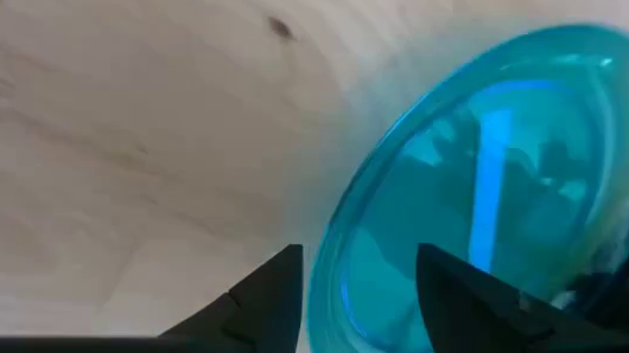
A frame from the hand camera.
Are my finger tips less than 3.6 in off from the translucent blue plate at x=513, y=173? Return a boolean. True
